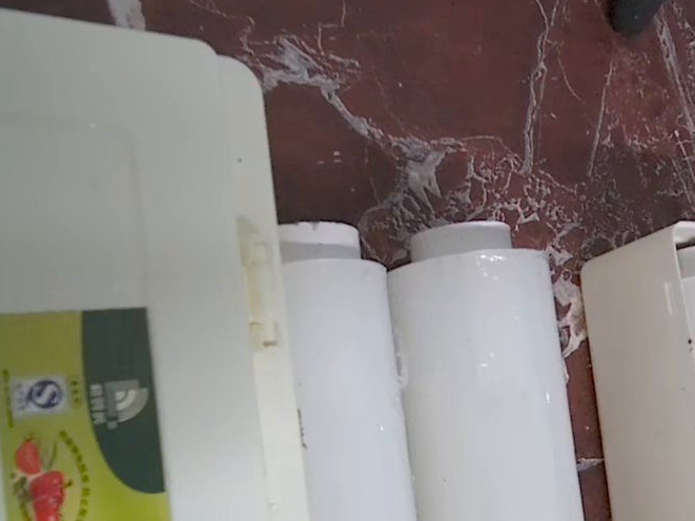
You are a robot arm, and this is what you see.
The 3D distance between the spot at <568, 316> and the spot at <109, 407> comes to 23 cm.
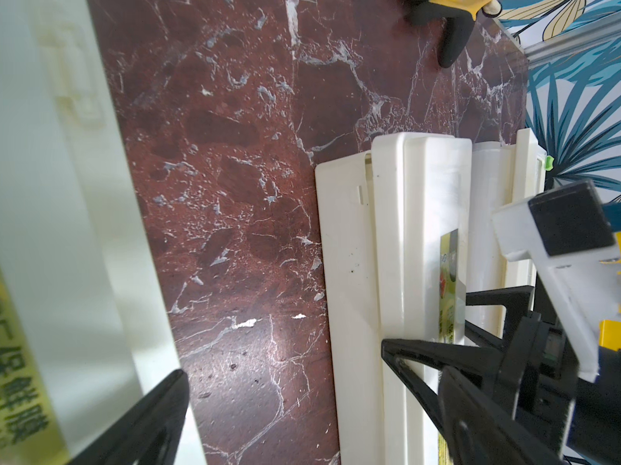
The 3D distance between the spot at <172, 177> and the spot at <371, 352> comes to 20 cm.
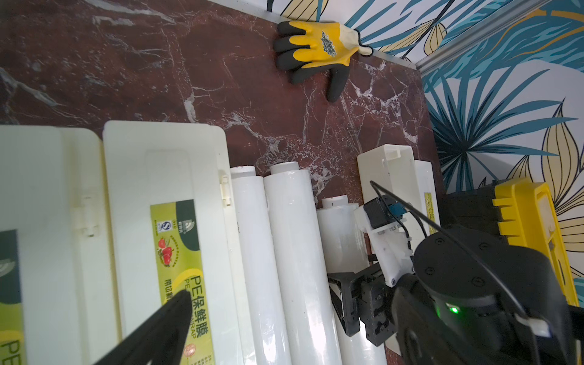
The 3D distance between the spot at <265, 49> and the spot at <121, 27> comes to 19 cm.
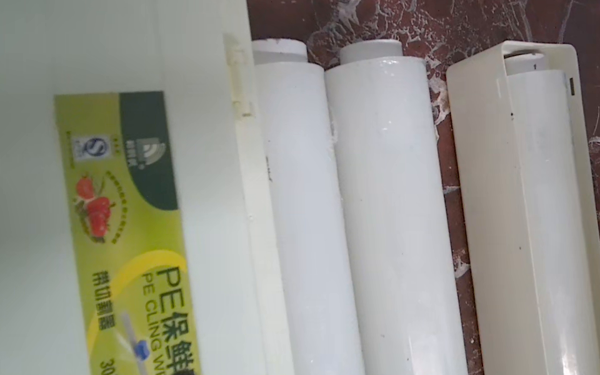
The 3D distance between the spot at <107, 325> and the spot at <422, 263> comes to 15 cm.
